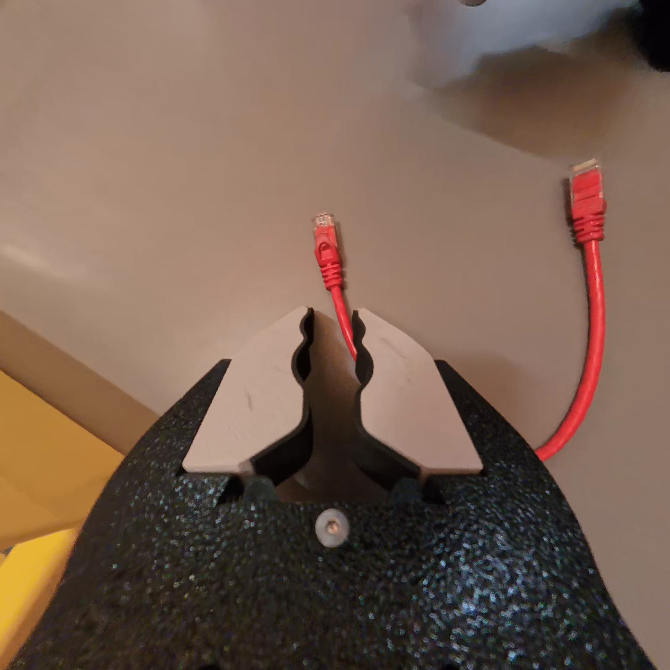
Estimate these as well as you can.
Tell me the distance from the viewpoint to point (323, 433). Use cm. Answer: Point (323, 433) sits about 13.9 centimeters away.
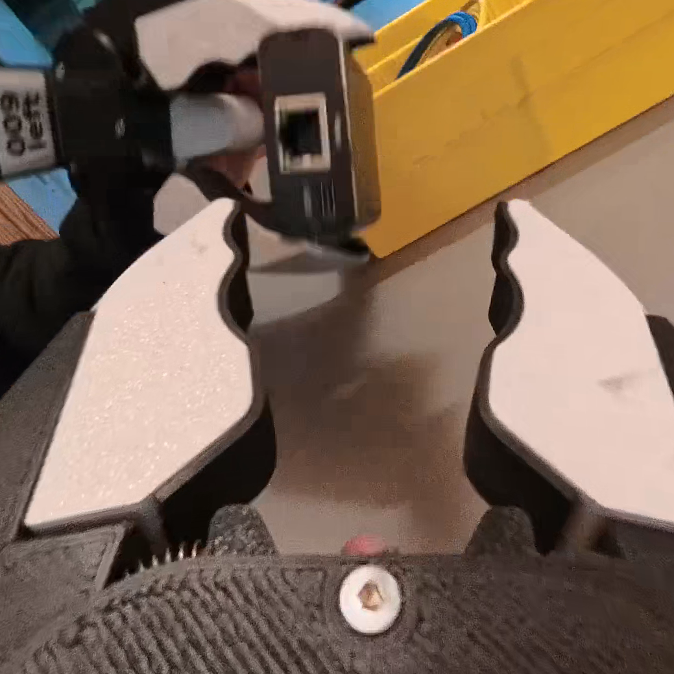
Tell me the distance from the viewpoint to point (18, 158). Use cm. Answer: Point (18, 158) sits about 20.5 centimeters away.
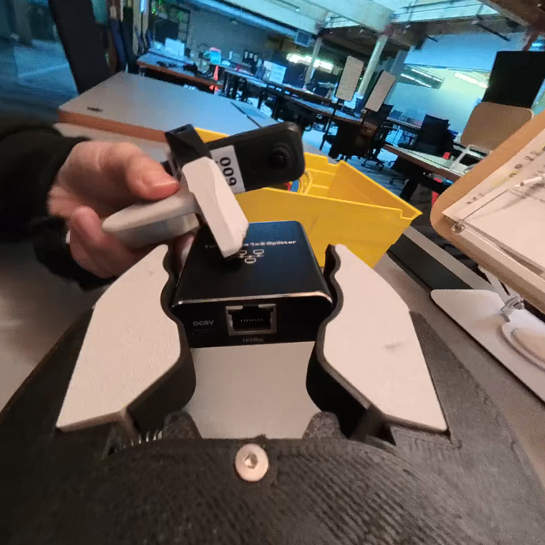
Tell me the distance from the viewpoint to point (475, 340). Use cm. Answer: Point (475, 340) sits about 36.4 centimeters away.
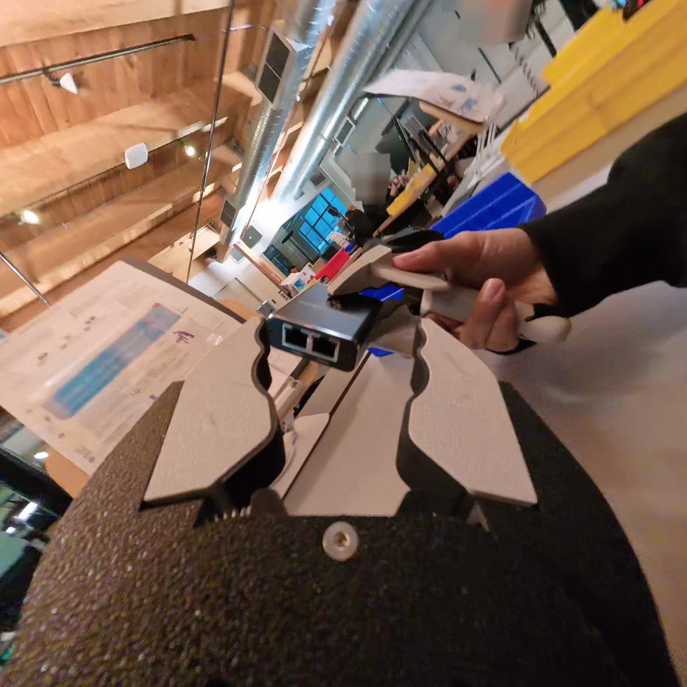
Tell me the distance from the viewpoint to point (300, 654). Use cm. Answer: Point (300, 654) sits about 3.8 centimeters away.
